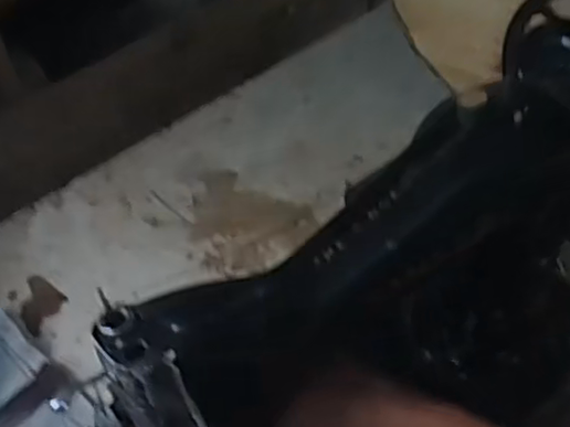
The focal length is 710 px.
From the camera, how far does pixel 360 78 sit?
2.226 feet

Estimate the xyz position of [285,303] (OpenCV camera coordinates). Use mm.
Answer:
(1, 38, 298)

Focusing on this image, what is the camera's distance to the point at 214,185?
2.014 feet

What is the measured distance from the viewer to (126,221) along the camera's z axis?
0.596 metres

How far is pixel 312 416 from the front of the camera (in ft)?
1.135

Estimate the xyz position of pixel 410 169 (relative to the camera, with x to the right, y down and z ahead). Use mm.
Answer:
(62, -22, 346)

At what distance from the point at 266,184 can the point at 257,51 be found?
11.29 inches

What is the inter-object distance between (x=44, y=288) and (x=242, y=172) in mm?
185

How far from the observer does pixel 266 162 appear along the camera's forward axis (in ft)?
2.057

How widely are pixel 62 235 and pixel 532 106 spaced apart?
0.391 metres

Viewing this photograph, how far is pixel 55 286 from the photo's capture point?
21.83 inches

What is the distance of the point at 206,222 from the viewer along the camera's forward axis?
585mm

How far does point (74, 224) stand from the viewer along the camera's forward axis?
600 mm

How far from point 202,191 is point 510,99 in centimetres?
31.5

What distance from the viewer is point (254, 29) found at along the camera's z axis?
2.708 feet

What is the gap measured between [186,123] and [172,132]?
1.7 centimetres

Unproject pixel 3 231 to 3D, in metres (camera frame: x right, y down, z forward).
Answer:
(-0.227, 0.015, 0.604)
